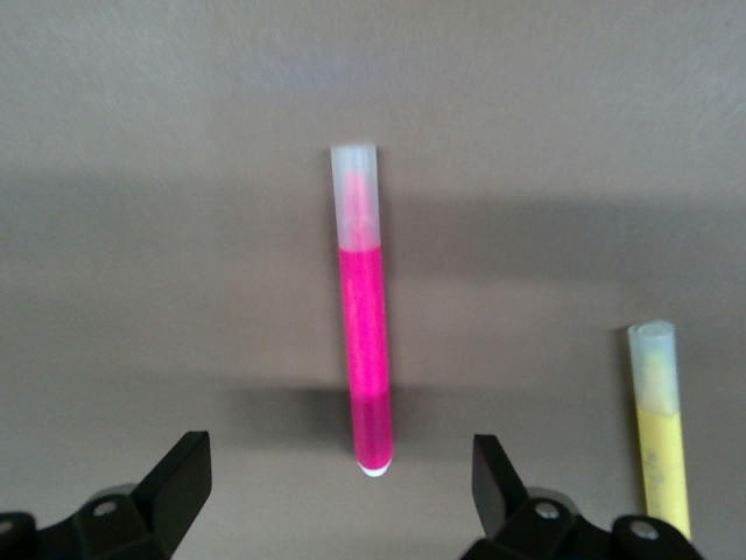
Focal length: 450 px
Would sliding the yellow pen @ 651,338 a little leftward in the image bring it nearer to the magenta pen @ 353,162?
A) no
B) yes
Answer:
B
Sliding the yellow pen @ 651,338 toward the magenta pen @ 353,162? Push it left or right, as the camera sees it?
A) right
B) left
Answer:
B
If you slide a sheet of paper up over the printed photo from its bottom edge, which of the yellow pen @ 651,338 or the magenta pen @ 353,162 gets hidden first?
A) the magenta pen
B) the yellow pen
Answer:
B
